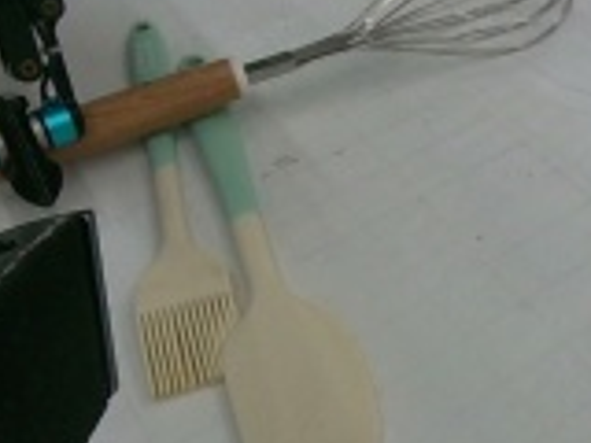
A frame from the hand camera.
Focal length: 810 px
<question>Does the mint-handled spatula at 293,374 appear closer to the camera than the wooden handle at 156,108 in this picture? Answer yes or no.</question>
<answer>yes</answer>
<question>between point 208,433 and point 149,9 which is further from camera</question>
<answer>point 149,9</answer>
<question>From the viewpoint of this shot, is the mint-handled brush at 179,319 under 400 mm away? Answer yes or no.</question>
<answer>yes</answer>
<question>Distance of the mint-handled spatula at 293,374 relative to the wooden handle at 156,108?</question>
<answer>123 mm</answer>
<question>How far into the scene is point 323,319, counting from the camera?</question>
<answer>259 mm</answer>
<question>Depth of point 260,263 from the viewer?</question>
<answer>277 mm</answer>
